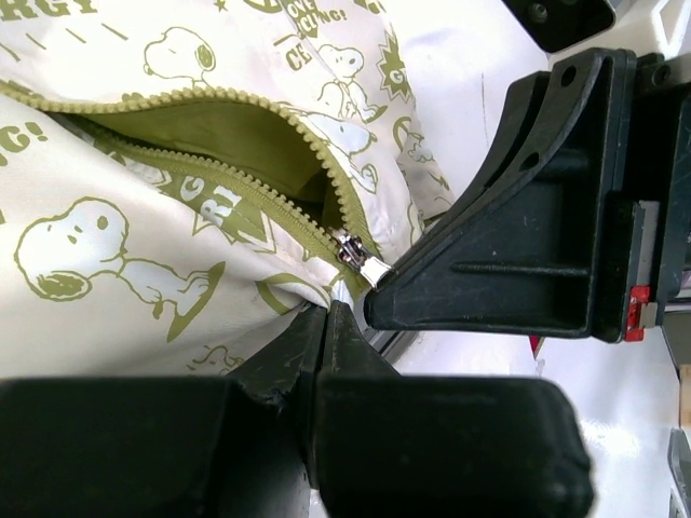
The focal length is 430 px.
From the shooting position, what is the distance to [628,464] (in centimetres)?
51.9

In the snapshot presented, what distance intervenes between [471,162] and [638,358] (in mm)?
457

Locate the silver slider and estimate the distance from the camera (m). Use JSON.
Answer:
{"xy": [349, 250], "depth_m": 0.164}

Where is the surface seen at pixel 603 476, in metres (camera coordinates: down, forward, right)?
(0.234, 0.460, 0.283)

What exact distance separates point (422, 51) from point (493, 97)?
118 millimetres

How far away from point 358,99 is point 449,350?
0.180 metres

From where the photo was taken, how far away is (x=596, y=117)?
0.495 feet

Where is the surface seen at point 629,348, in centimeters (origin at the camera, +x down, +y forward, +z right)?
(12.1, 59.8, 40.6)

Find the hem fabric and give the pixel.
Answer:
[293,297]

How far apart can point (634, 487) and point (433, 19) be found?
1.920 feet

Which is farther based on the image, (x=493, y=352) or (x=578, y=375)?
(x=578, y=375)

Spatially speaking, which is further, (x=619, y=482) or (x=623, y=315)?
(x=619, y=482)

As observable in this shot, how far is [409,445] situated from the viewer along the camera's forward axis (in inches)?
1.21

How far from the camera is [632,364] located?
0.593 meters

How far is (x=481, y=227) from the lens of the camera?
0.158 metres

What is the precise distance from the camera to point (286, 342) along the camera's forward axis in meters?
0.102

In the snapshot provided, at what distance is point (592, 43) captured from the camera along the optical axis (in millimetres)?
181

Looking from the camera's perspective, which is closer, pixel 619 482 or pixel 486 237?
pixel 486 237

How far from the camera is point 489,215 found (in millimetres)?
158
